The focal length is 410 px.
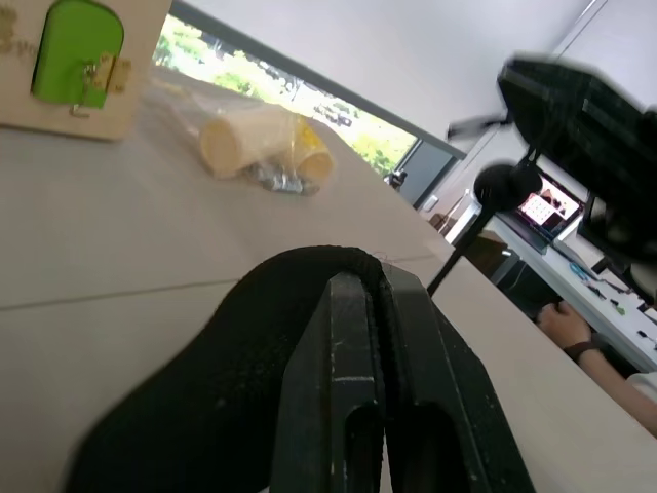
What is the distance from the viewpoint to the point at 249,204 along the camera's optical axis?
1.277 feet

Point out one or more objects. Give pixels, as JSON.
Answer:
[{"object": "black fabric", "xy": [204, 390]}]

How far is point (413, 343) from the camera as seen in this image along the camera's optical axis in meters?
0.07

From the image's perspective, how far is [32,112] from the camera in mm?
268

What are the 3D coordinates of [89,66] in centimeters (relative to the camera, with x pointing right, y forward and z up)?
(-16.2, 27.1, 12.4)

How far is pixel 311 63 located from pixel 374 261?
0.84 metres

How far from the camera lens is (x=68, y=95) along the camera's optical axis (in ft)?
0.90

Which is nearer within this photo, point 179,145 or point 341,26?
point 179,145

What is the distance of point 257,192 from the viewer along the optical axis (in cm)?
41.6

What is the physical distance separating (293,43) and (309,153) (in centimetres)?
44.4

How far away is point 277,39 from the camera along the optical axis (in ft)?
2.49

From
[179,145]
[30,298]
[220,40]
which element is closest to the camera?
[30,298]

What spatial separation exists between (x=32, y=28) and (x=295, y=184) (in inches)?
10.42

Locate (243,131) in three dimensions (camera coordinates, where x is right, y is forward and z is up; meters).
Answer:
(-0.077, 0.368, 0.106)

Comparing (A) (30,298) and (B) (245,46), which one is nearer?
(A) (30,298)

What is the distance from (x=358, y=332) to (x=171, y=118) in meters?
0.43

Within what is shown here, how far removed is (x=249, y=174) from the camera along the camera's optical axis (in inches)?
16.97

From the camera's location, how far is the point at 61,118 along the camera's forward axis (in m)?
0.28
